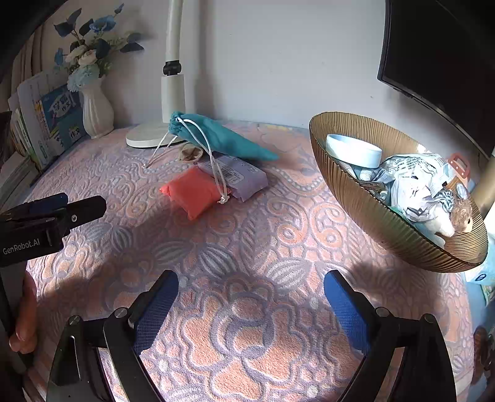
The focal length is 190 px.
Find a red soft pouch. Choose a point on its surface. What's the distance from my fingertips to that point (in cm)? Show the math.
Where the fingertips would meet: pixel (251, 271), depth: about 12.9 cm
Red soft pouch: pixel (193, 189), depth: about 18.0 cm
Forward = object depth - fingertip depth = 18.0 - 12.9 = 5.1 cm
Right of the fingertips: about -5.6 cm
Down from the fingertips: about -6.6 cm
Distance = sqrt(forward^2 + right^2 + down^2) = sqrt(5.1^2 + (-5.6)^2 + (-6.6)^2) = 10.0 cm
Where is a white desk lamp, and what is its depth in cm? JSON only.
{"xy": [145, 136], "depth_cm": 27.2}
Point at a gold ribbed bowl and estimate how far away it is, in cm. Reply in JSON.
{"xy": [370, 211], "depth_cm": 10.9}
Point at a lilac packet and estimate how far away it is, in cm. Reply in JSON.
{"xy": [243, 177], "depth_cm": 19.0}
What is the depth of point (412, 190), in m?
0.133
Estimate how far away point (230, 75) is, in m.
0.314
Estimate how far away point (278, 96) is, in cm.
33.6
